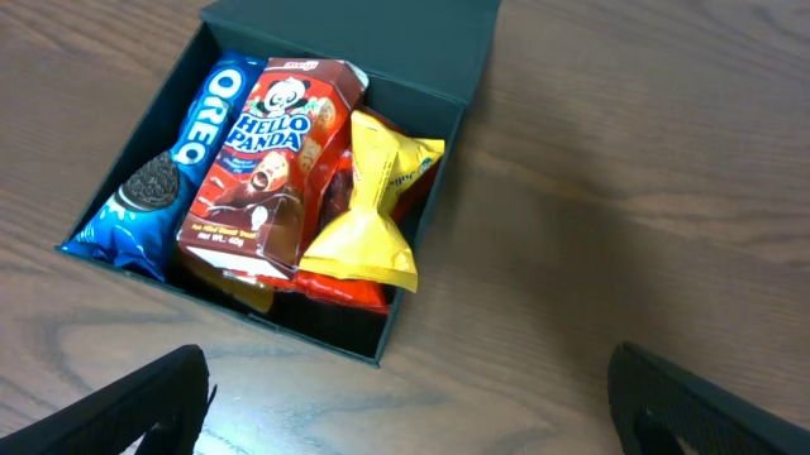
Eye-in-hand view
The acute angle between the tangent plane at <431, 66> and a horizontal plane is 26°.
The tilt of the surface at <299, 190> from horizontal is 63°.
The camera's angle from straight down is 17°.
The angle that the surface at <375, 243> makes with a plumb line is 67°.
